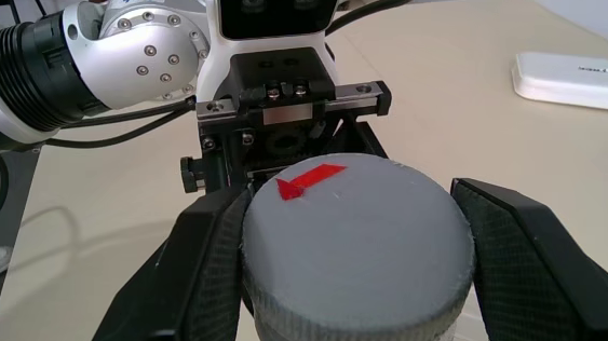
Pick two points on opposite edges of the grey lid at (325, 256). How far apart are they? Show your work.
Real size: about 4.6 cm
Edges: (244, 256), (473, 256)
Size in the image = 473 - 244 = 229 px
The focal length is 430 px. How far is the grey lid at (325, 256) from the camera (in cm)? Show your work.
Distance = focal length * real size / size in the image = 430 * 4.6 / 229 = 8.6 cm
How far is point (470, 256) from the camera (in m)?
0.09
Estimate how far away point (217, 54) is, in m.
0.17
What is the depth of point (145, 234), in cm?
34.8
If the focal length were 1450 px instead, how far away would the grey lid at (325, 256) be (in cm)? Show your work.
Distance = focal length * real size / size in the image = 1450 * 4.6 / 229 = 29.1 cm
